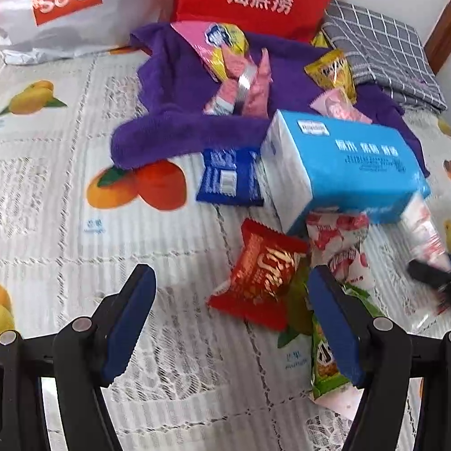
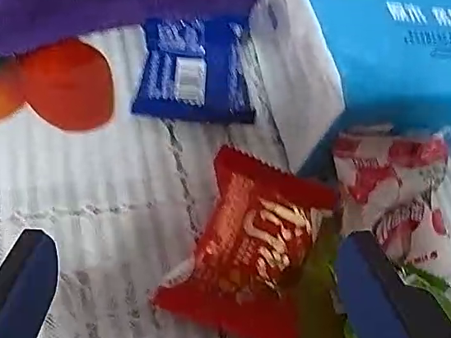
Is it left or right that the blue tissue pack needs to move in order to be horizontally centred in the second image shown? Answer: left
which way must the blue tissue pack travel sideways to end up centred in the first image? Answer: left
